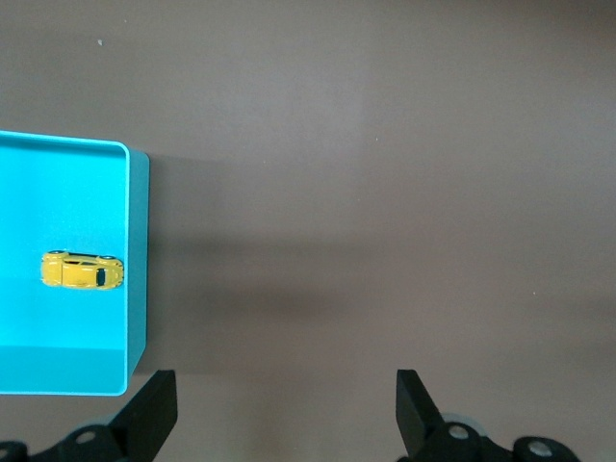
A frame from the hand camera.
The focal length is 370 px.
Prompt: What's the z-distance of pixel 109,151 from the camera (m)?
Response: Around 0.515 m.

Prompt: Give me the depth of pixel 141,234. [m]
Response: Around 0.503 m.

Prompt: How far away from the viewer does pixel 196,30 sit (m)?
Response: Around 0.495 m.

